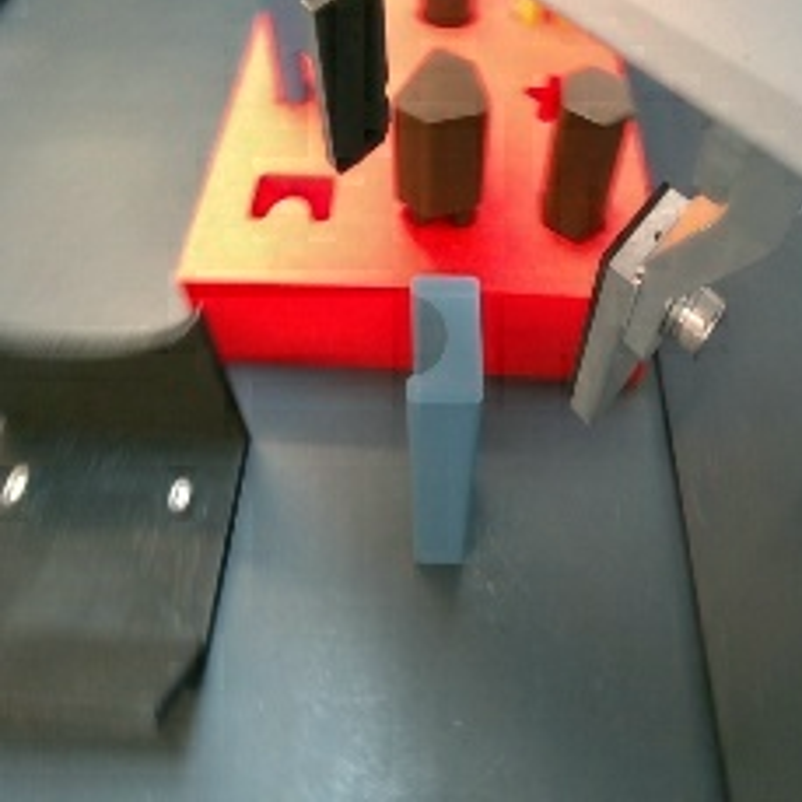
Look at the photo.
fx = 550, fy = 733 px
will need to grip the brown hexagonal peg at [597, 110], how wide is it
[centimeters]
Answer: 2.9 cm.
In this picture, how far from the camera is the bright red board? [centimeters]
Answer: 25.1 cm.
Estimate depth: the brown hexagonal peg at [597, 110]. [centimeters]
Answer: 23.0 cm.
